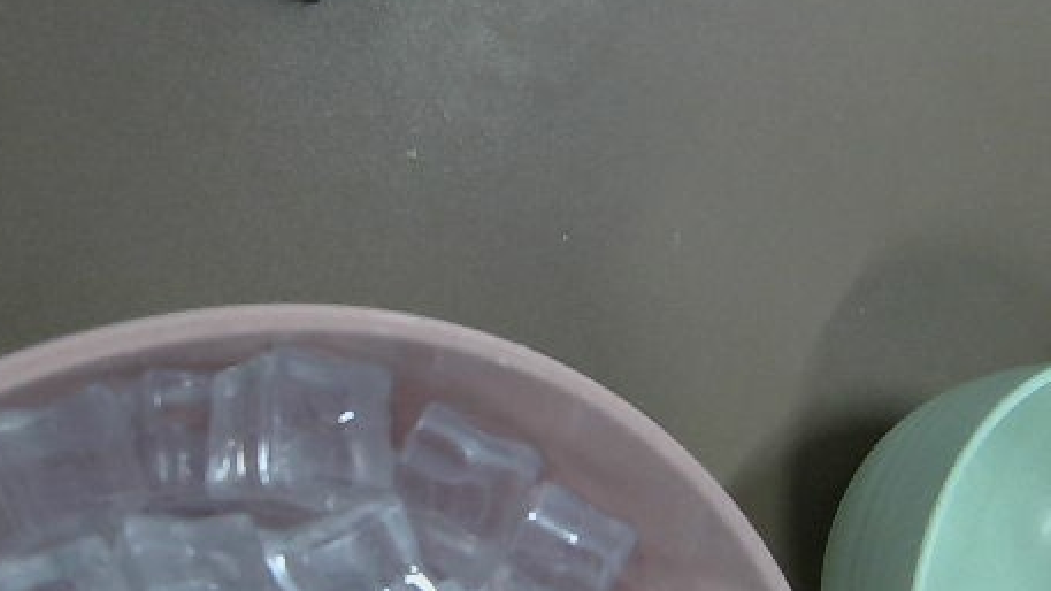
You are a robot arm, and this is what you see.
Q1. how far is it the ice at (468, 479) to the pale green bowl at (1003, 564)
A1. It's about 22.7 cm.

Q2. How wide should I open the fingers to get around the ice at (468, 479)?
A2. Maybe 2.3 cm.

